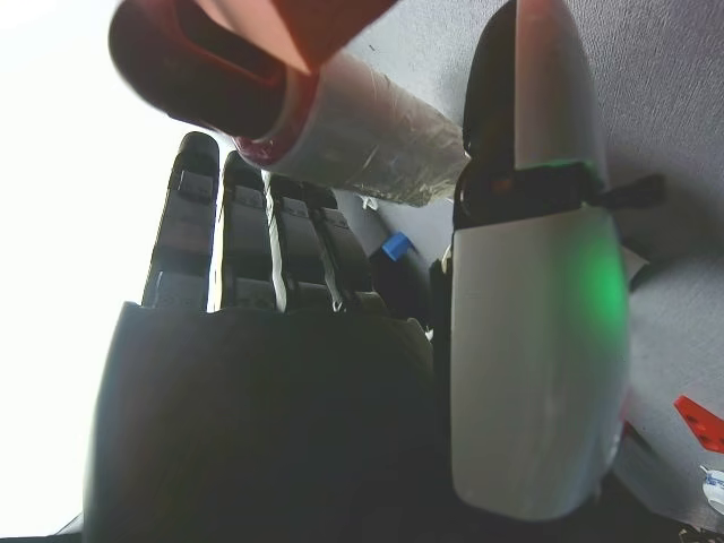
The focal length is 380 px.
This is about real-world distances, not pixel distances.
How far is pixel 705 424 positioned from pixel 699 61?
0.25 m

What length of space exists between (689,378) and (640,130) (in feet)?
0.63

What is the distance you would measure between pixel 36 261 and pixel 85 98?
208 mm

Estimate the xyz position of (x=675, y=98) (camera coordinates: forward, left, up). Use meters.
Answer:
(0.137, -0.113, 0.074)

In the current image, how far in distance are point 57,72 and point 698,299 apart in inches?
22.24

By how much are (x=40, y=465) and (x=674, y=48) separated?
82.6 cm

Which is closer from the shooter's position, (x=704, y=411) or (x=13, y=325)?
(x=704, y=411)

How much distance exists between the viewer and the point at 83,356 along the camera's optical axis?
539 mm

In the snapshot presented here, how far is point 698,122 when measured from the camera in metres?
0.14

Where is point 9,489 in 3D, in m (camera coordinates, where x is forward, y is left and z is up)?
(0.546, 0.554, -0.293)

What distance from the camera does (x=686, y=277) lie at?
0.19m

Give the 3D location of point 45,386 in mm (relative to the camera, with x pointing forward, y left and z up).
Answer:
(523, 469, -128)

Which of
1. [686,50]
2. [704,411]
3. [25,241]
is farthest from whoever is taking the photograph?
[25,241]

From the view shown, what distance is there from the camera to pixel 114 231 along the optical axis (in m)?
0.48

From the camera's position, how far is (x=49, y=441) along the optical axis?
0.55 m

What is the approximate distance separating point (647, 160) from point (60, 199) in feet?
1.82

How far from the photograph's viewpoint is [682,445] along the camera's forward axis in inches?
13.19

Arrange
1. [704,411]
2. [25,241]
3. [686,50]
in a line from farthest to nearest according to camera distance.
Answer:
[25,241] > [704,411] > [686,50]

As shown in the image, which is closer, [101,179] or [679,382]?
[679,382]

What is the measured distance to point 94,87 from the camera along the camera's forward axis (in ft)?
1.25

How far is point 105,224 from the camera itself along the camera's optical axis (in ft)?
1.53

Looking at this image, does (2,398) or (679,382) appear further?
(2,398)

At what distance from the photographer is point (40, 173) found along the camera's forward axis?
40.2 centimetres
